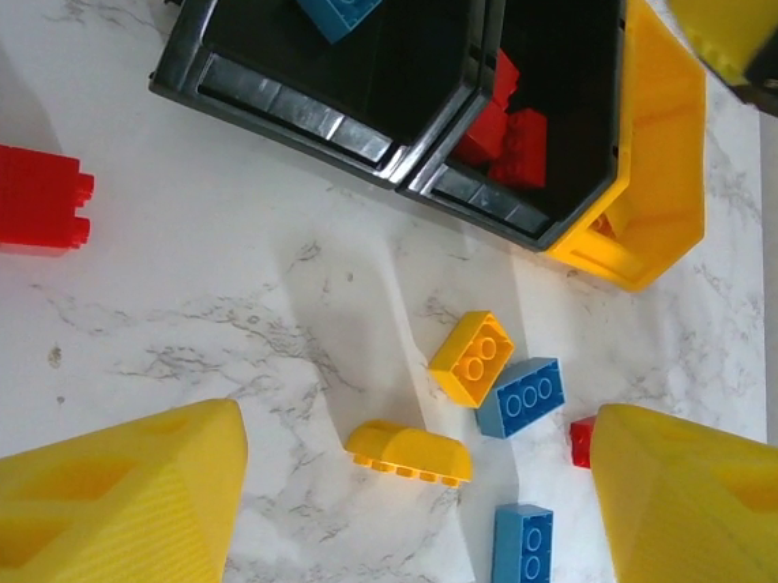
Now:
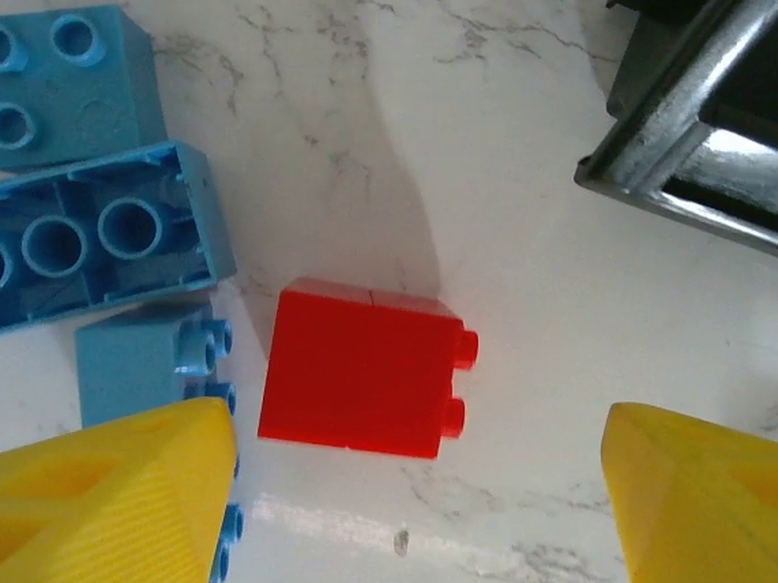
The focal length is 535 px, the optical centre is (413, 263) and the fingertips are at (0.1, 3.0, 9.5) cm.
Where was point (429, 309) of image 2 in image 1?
[54, 154]
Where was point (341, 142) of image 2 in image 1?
out of view
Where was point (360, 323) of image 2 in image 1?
out of view
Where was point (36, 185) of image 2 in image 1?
out of view
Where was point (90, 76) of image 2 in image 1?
out of view
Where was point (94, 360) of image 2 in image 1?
out of view
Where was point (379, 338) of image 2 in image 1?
[16, 170]
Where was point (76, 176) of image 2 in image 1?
out of view
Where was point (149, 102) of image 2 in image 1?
out of view
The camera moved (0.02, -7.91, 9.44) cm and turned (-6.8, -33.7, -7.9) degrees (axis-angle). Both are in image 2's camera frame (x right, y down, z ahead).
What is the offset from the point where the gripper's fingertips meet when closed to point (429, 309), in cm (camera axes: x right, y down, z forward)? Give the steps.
Match in image 1: (54, 154)
Lens distortion: small
Without the rotation = (54, 154) rotated by (6.8, 33.7, 7.9) degrees = (425, 87)
Disparity in y = 87 − 309 = -222 px
Pixels from centre = 87 − 263 = -176 px
Depth = (focal length × move down − pixels from centre × move ahead) / disparity = (535 × (-7.91) − (-176) × 9.44) / (-222) = (-4231.85 − (-1661.44)) / (-222) = -2570.41 / (-222) = 11.6 cm
Right of the camera = (x − centre x) × depth / focal length = (429 − 413) × 11.6 / 535 = 0.3 cm
Down from the camera = (y − centre y) × depth / focal length = (309 − 263) × 11.6 / 535 = 1.0 cm
Offset = (right, down, depth) − fingertips = (0.3, 1.0, 11.6) − (0.1, 3.0, 9.5) = (0.2, -2.0, 2.1) cm
Between the fingers? no
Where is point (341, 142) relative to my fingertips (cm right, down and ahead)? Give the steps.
Match in image 1: out of view, so can't triangulate
Depth ≈ 13.8 cm
Right of the camera = (x − centre x) × depth / focal length = (341 − 413) × 13.8 / 535 = -1.9 cm
Down from the camera = (y − centre y) × depth / focal length = (142 − 263) × 13.8 / 535 = -3.1 cm
Offset = (right, down, depth) − fingertips = (-1.9, -3.1, 13.8) − (0.1, 3.0, 9.5) = (-2.0, -6.1, 4.3) cm
Between the fingers? no
